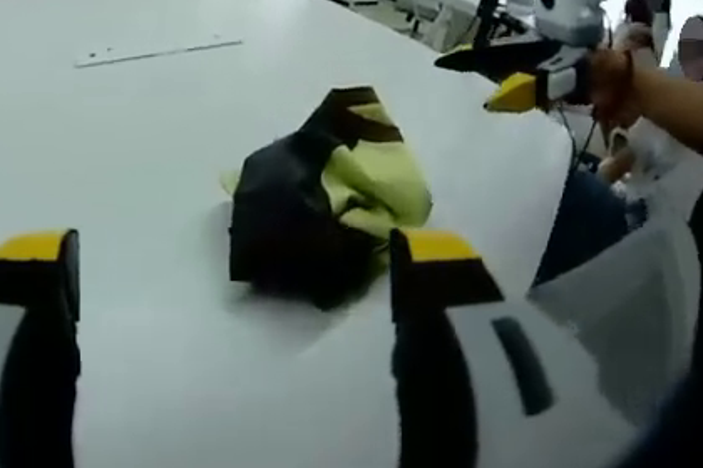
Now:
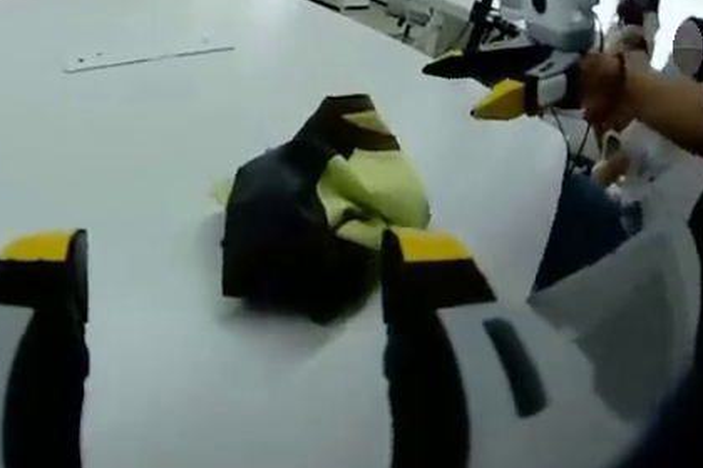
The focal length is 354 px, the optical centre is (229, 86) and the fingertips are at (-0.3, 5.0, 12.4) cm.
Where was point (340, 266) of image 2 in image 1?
[343, 254]
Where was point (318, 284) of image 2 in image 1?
[322, 272]
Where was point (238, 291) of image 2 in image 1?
[245, 277]
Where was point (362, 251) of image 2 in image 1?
[366, 238]
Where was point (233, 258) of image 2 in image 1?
[239, 246]
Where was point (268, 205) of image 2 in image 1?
[273, 195]
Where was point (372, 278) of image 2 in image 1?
[375, 266]
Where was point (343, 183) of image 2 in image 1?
[348, 172]
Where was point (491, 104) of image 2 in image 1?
[503, 97]
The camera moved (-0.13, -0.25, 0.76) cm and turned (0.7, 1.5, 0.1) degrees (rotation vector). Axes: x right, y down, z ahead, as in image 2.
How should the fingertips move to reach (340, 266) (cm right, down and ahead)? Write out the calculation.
In image 1: (343, 254)
Lens distortion: too large to triangulate
Depth ≈ 20.3 cm
Right of the camera ≈ 7.3 cm
Down from the camera ≈ 11.9 cm
From the fingertips = (right, down, depth) - fingertips = (7.3, 11.9, 20.3) - (-0.3, 5.0, 12.4) = (7.6, 6.9, 7.9) cm
Between the fingers? no
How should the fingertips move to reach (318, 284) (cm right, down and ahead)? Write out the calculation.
In image 1: (322, 272)
Lens distortion: too large to triangulate
Depth ≈ 20.4 cm
Right of the camera ≈ 5.9 cm
Down from the camera ≈ 13.3 cm
From the fingertips = (right, down, depth) - fingertips = (5.9, 13.3, 20.4) - (-0.3, 5.0, 12.4) = (6.2, 8.3, 8.0) cm
Between the fingers? no
